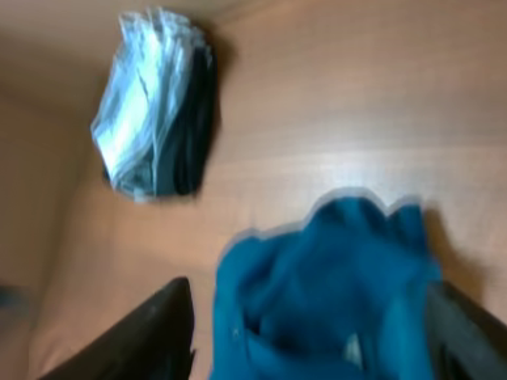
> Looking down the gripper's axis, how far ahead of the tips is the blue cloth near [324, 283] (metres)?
The blue cloth: 0.182 m.
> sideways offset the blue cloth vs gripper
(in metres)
It's 0.004 m to the right.
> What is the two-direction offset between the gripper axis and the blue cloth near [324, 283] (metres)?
Move 0.004 m to the right and 0.164 m down.
